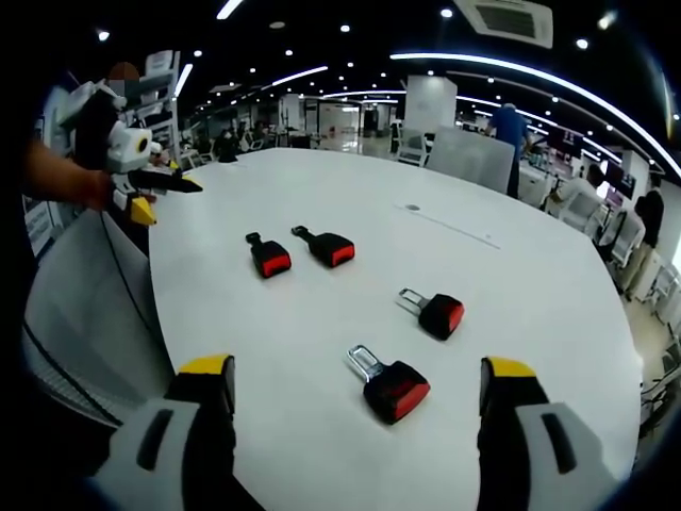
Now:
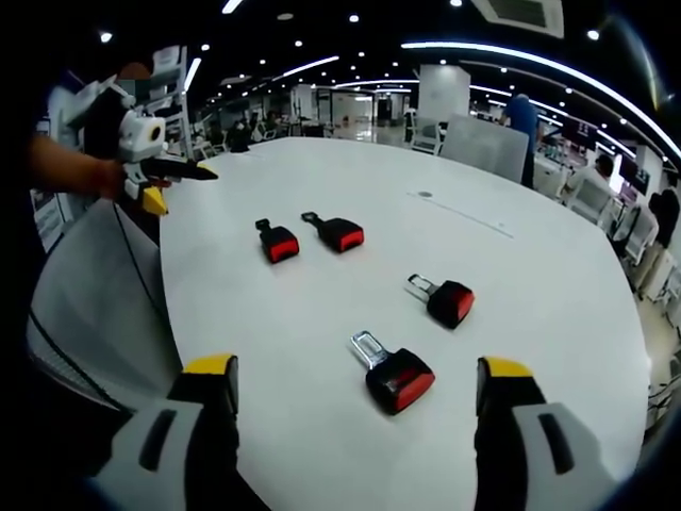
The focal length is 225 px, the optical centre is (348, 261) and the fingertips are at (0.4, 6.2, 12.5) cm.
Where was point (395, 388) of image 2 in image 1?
[392, 399]
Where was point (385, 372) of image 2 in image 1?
[382, 383]
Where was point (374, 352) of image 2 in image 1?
[370, 366]
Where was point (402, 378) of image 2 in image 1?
[399, 389]
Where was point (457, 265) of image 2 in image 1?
[445, 277]
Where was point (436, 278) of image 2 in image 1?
[427, 291]
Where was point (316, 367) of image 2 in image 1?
[313, 381]
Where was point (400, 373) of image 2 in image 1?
[397, 384]
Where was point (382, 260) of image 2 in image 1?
[373, 273]
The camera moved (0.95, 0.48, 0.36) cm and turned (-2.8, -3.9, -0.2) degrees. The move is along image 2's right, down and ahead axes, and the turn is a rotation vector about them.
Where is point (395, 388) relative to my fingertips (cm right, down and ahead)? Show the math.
Match in image 1: (392, 399)
Lens distortion: too large to triangulate
Estimated depth ≈ 15.6 cm
Right of the camera ≈ 3.7 cm
Down from the camera ≈ 10.2 cm
From the fingertips = (right, down, depth) − fingertips = (3.7, 10.2, 15.6) − (0.4, 6.2, 12.5) = (3.3, 4.0, 3.1) cm
If I closed now, would that point be between the fingertips? no
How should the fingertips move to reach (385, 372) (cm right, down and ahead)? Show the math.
Match in image 1: (382, 383)
Lens distortion: significant, but it mostly cancels in the depth
Corrected for the turn = (382, 383) rotated by (2.8, 3.9, 0.2) degrees = (396, 371)
Disparity in x = 396 − 385 = 11 px
Pixels from centre = 396 − 348 = 48 px
Depth = (focal length × move right − pixels from centre × move ahead) ÷ disparity = (225 × 0.95 − 48 × 0.36) ÷ 11 = (213.75 − 17.28) ÷ 11 = 196.47 ÷ 11 = 17.9 cm
Right of the camera ≈ 3.3 cm
Down from the camera ≈ 9.7 cm
From the fingertips = (right, down, depth) − fingertips = (3.3, 9.7, 17.9) − (0.4, 6.2, 12.5) = (2.9, 3.5, 5.4) cm
If I closed now, would that point be between the fingertips? no
